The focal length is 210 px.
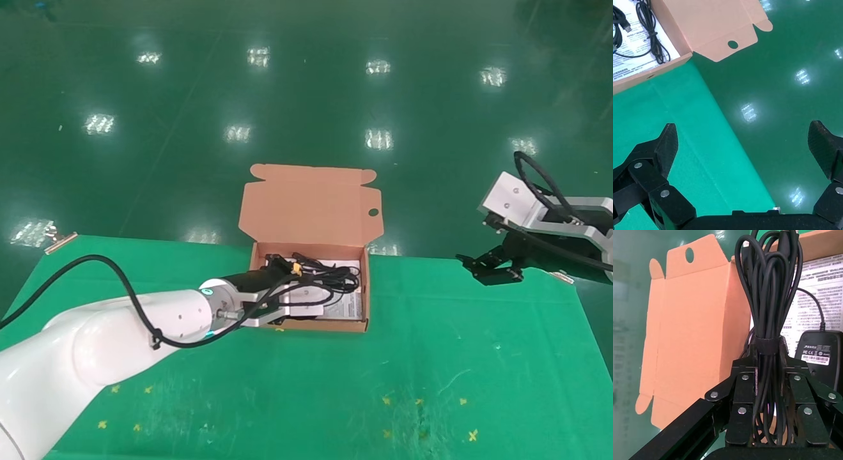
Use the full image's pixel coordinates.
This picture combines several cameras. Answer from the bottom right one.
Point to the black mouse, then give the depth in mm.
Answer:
(821, 357), 196 mm

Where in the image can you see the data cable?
(771, 301)

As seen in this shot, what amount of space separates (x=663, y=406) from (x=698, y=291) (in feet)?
0.70

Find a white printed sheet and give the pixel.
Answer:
(823, 287)

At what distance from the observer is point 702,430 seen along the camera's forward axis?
0.315 feet

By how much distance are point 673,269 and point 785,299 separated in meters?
0.33

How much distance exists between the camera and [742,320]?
0.998 ft

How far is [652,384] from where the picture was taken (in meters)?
0.43

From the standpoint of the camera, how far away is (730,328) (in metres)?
0.30

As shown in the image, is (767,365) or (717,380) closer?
(767,365)

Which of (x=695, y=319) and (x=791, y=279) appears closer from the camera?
(x=791, y=279)

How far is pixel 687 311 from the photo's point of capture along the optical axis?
1.174 ft

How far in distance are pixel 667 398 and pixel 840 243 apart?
1.148 feet

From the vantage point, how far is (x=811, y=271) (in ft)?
0.76

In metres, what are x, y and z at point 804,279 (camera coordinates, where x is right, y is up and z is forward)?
(0.091, 0.079, 0.240)

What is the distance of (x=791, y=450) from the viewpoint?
0.07m

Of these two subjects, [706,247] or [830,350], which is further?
[706,247]

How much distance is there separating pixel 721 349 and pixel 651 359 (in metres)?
0.21

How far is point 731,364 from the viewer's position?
0.981 feet

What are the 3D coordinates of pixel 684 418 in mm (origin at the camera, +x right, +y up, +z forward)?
(-19, -33, 94)
